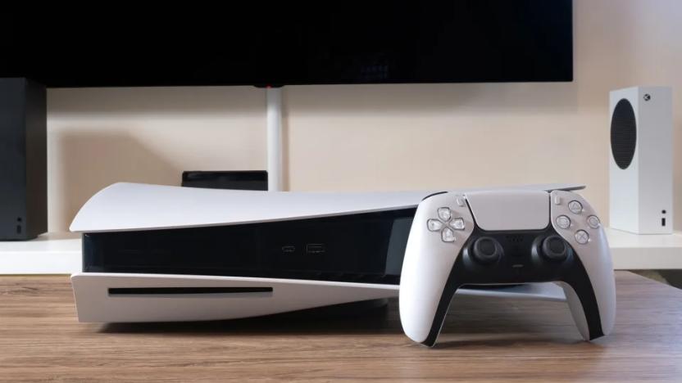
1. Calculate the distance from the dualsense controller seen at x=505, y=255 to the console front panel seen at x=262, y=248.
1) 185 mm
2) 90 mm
1)
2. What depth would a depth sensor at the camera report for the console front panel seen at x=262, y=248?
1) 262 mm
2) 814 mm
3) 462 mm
2)
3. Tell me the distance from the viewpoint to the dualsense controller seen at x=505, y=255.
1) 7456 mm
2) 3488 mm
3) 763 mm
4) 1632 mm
3)
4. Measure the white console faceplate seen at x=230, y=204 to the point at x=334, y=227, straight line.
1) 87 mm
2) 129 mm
1)
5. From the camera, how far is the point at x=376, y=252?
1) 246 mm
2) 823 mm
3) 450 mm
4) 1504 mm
2)
